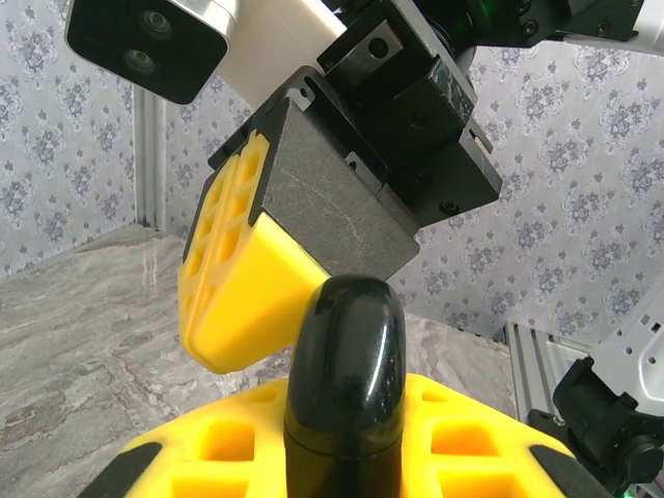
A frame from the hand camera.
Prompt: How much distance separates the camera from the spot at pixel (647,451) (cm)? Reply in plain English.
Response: Measured from the camera, the spot at pixel (647,451) is 33 centimetres away.

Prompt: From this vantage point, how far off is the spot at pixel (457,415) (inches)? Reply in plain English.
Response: The spot at pixel (457,415) appears at a camera distance of 3 inches.

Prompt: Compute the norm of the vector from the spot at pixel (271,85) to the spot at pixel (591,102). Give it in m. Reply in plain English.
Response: The spot at pixel (271,85) and the spot at pixel (591,102) are 0.58 metres apart.

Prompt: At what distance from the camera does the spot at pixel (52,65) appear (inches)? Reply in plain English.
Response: Seen from the camera, the spot at pixel (52,65) lies at a depth of 23 inches.

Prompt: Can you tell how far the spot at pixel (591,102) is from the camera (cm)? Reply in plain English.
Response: The depth of the spot at pixel (591,102) is 56 centimetres.

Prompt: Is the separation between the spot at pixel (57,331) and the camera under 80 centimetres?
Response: yes

